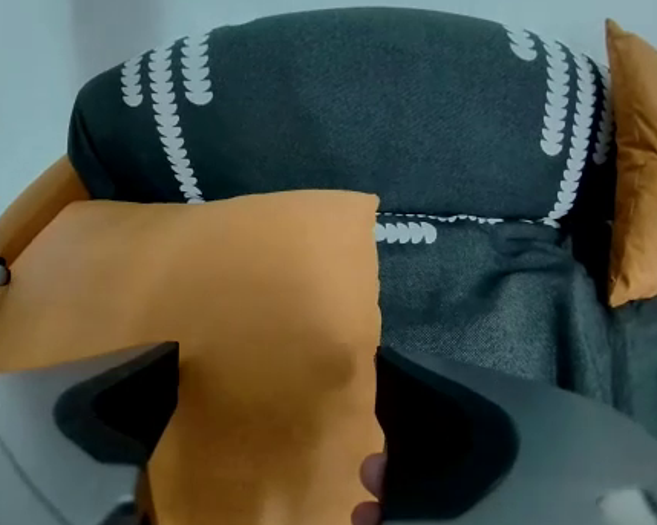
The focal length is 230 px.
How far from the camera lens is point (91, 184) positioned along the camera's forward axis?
0.287 meters

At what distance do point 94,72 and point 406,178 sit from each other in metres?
0.615

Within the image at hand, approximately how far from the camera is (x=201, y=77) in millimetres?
227

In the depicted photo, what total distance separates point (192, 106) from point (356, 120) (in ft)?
0.771

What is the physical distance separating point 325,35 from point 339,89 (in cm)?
7.2

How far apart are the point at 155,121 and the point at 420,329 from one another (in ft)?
1.520

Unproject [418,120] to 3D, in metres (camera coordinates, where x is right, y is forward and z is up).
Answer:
(0.122, 0.263, 0.176)

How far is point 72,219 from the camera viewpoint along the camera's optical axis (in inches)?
7.80

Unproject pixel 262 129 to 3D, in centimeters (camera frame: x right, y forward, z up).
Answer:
(-8.5, 27.6, 18.3)

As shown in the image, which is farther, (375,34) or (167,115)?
(167,115)

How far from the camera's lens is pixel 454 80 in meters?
0.231

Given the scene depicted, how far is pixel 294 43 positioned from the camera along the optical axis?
0.701 ft

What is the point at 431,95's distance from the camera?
0.801 feet

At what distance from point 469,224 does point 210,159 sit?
0.411 m

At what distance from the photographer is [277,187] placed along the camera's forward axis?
33.2 centimetres

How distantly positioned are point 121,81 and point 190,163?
19.6 cm

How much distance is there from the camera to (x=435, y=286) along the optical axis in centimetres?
27.1

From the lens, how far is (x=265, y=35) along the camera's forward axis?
0.208 m

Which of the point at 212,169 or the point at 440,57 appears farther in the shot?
the point at 212,169

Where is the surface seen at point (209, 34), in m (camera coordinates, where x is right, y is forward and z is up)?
(-0.149, 0.202, 0.316)
